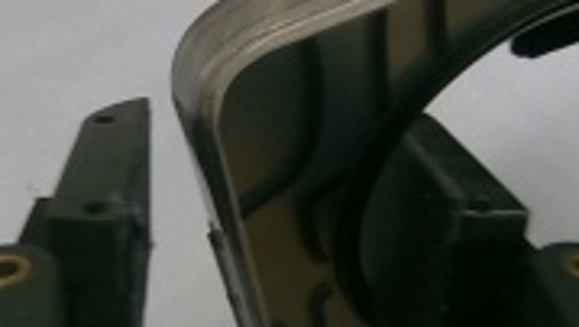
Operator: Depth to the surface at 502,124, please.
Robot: Approximately 0.324 meters.
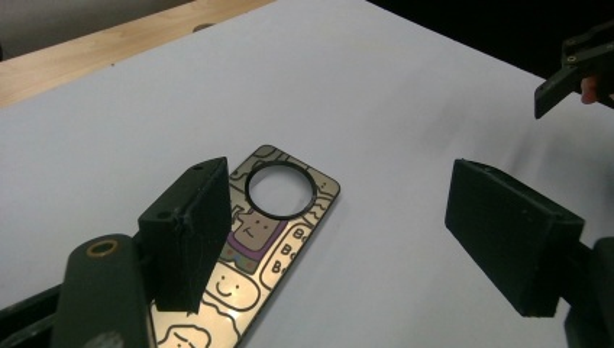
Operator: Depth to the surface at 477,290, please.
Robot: Approximately 0.229 meters.
